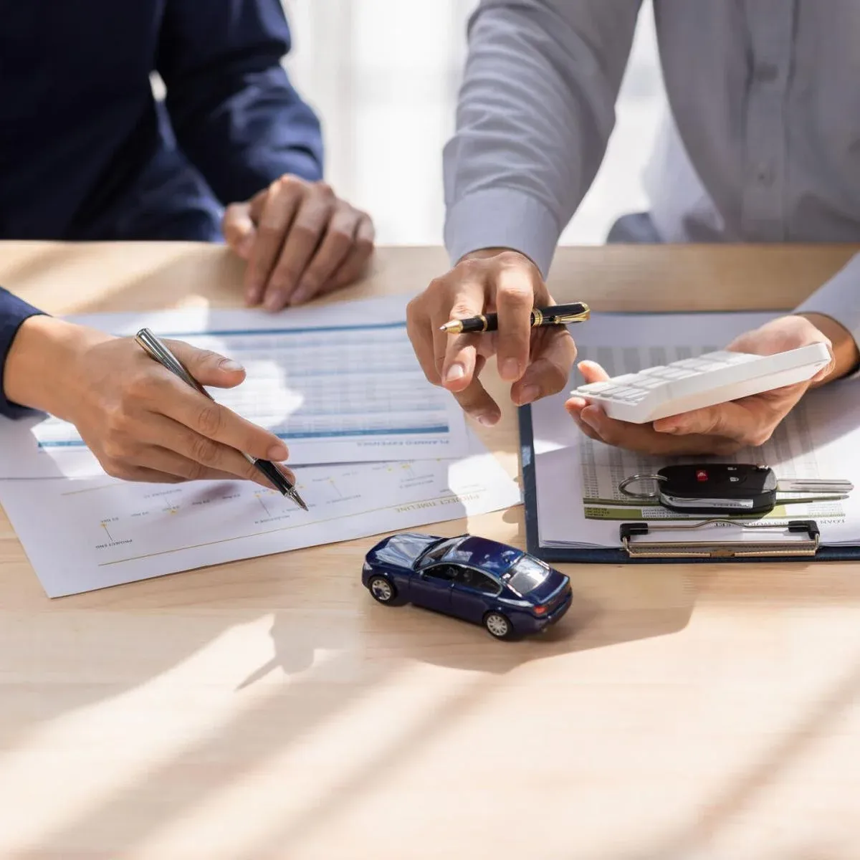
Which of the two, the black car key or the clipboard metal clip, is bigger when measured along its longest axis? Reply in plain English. For the black car key versus the clipboard metal clip, the larger object is the black car key.
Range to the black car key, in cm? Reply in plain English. From the viewpoint of this photo, the black car key is 91 cm away.
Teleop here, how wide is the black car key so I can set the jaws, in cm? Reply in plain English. A grasp on the black car key requires a jaw opening of about 3 cm.
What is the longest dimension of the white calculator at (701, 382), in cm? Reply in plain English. Judging from the image, the white calculator at (701, 382) is about 15 cm long.
